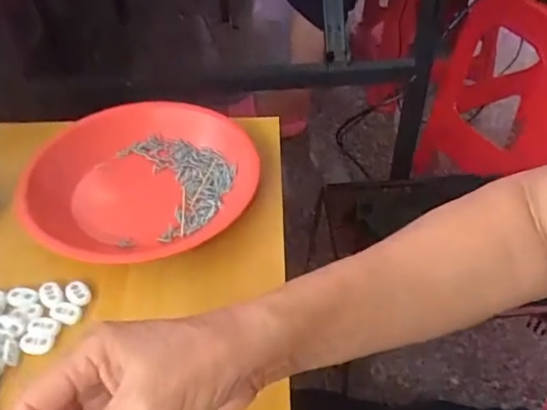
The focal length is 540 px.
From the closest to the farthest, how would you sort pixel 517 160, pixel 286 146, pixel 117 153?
pixel 117 153, pixel 517 160, pixel 286 146

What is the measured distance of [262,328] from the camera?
0.927 feet

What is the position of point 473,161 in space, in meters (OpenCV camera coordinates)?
(0.483, -0.105, 1.302)

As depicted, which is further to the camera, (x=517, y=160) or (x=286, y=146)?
(x=286, y=146)

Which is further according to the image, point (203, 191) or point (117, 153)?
point (117, 153)

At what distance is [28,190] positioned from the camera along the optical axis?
0.44 meters

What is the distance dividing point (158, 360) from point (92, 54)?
5.345 feet

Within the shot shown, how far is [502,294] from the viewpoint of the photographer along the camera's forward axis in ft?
1.15

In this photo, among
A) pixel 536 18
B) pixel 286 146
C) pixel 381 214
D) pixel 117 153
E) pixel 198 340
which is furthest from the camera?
pixel 286 146

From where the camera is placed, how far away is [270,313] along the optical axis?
0.29m

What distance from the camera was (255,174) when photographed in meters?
0.47

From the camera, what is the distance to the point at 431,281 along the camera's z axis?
34.0cm

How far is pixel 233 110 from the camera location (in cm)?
137.4

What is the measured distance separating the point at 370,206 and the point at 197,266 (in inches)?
12.79

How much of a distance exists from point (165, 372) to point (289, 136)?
116.9cm

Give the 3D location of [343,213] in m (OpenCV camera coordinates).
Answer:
(0.092, 0.011, 0.712)

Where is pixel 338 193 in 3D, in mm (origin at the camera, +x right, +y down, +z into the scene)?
(87, -15, 723)

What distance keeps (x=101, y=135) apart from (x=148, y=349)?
32.2cm

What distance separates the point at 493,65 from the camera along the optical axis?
122.1cm

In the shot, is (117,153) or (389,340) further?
(117,153)

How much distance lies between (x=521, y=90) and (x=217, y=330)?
119.7cm

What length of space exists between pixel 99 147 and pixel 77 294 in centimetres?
18.2

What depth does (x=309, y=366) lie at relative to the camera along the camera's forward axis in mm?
318
